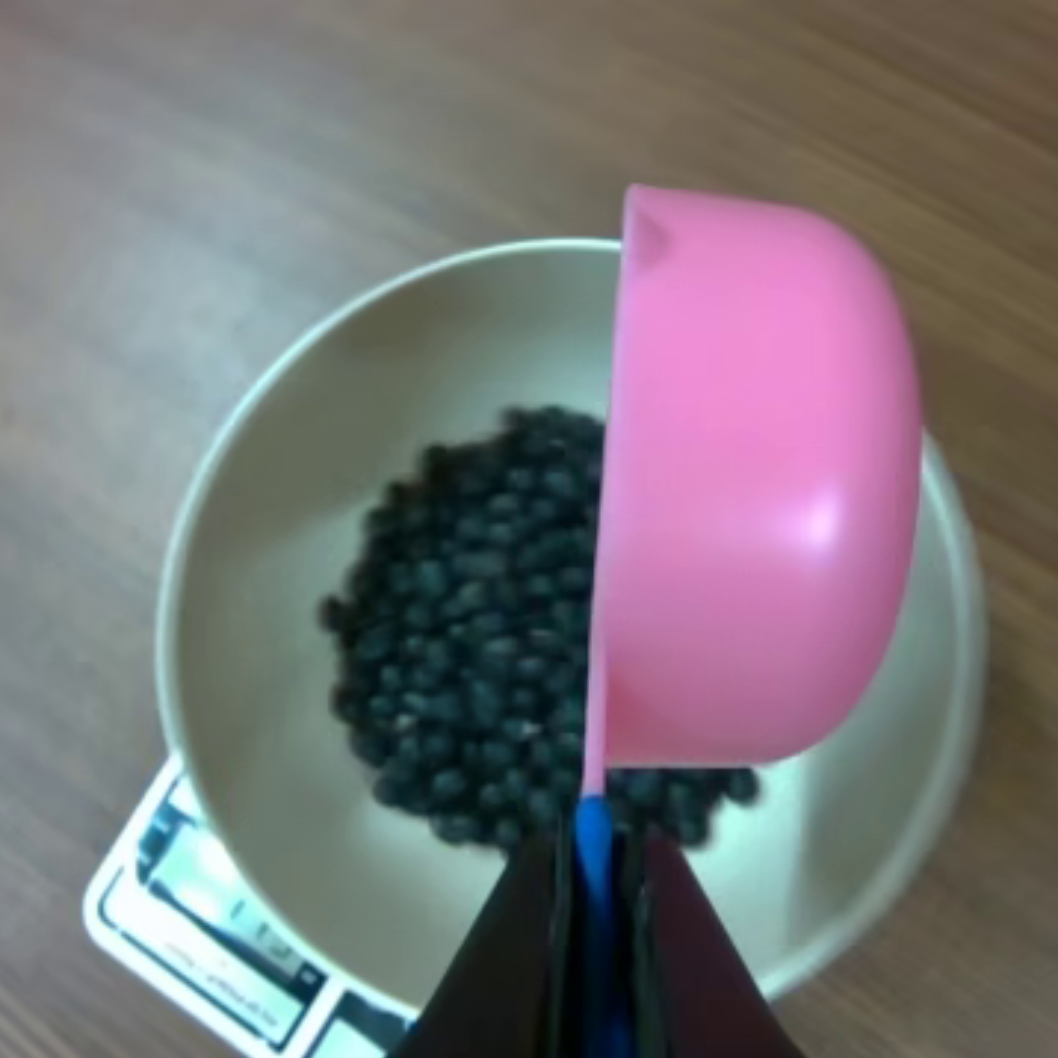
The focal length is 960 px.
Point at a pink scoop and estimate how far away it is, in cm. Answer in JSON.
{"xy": [760, 500], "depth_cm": 8.8}
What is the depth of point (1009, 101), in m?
0.338
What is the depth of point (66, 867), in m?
0.288
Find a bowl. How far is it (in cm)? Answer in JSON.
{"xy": [477, 338], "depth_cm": 23.5}
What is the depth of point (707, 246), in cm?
9.7
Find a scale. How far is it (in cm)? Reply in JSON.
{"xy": [175, 914], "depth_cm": 26.7}
